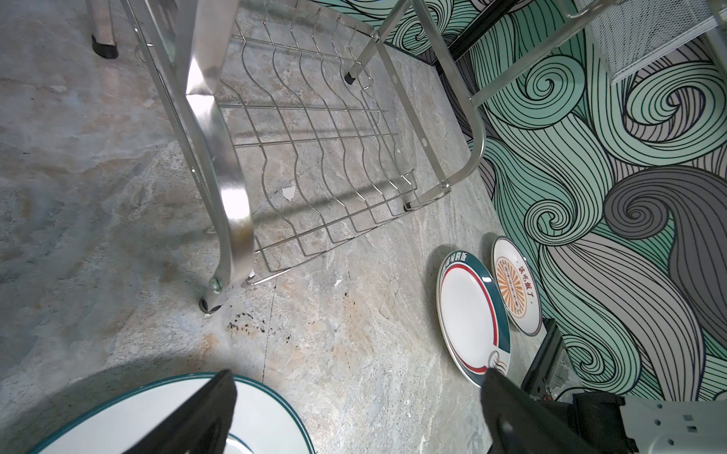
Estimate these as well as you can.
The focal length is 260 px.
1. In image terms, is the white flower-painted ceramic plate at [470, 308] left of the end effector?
Nope
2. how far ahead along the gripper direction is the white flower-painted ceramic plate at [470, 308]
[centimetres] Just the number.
28.3
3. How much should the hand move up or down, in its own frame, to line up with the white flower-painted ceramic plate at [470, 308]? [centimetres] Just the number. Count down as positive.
22.4
